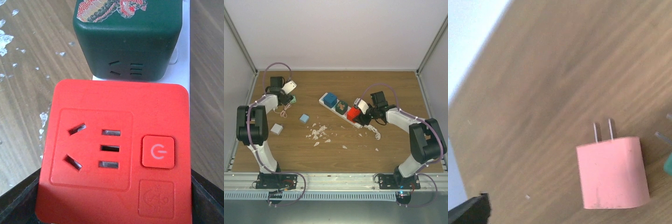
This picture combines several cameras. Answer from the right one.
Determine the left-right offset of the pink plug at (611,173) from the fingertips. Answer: right by 14 millimeters
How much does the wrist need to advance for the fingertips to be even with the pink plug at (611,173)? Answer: about 45 millimeters
